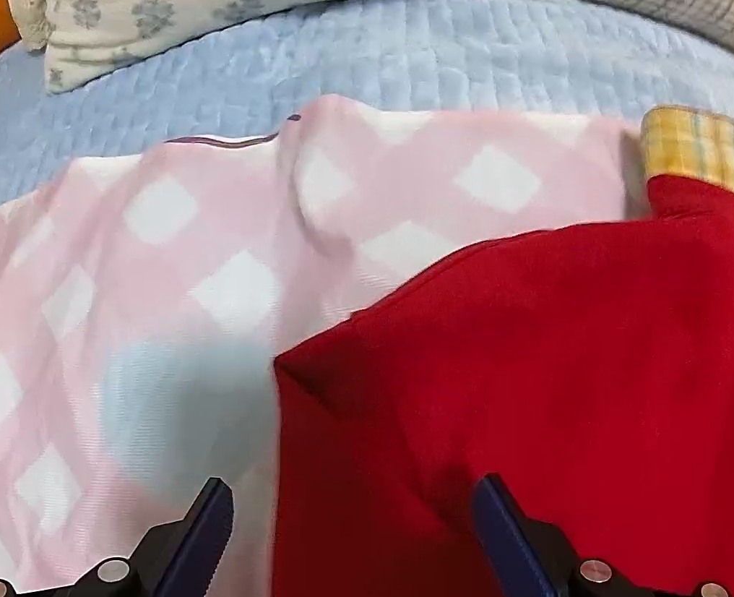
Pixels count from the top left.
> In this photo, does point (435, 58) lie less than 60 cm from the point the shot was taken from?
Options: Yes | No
Yes
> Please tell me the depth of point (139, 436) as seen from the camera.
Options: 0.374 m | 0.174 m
0.174 m
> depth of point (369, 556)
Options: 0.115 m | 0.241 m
0.115 m
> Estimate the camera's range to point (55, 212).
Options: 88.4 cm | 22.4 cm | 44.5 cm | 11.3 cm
22.4 cm
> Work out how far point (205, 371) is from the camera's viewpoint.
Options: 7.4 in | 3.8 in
7.4 in
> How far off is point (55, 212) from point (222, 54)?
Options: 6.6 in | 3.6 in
6.6 in
